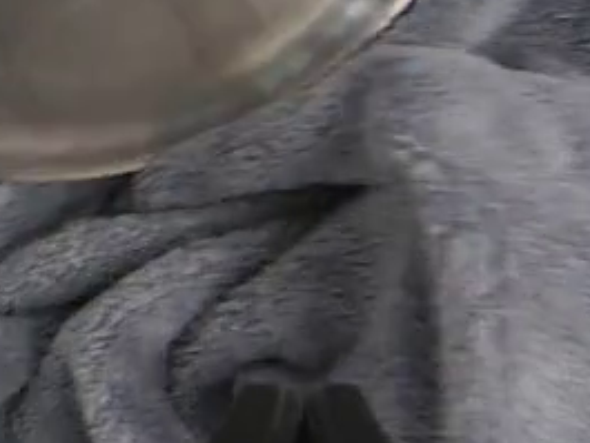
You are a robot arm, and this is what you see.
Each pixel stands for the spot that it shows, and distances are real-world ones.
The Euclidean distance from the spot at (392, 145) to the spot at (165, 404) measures 4 in.
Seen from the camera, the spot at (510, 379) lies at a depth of 8 in.
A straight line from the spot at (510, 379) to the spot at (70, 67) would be 6 in long.
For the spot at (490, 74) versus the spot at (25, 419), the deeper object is the spot at (25, 419).
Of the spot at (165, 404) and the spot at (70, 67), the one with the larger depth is the spot at (70, 67).
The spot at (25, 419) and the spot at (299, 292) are 3 in apart.
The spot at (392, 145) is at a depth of 8 in.
